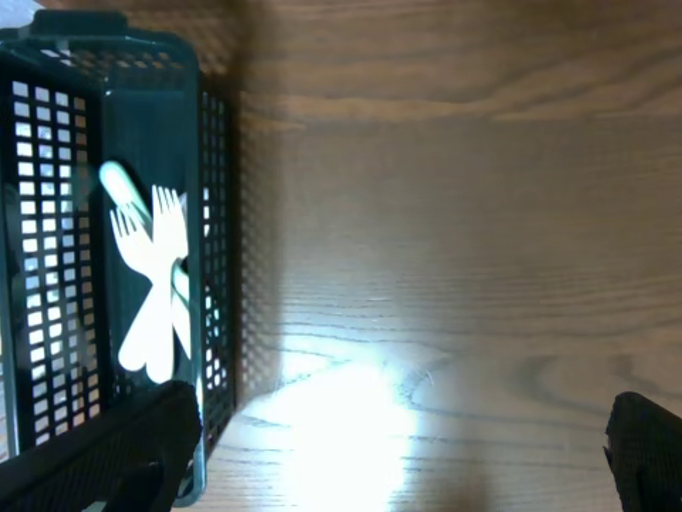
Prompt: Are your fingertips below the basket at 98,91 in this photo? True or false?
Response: true

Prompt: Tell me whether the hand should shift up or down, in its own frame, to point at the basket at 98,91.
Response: up

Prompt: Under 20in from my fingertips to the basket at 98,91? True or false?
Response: true

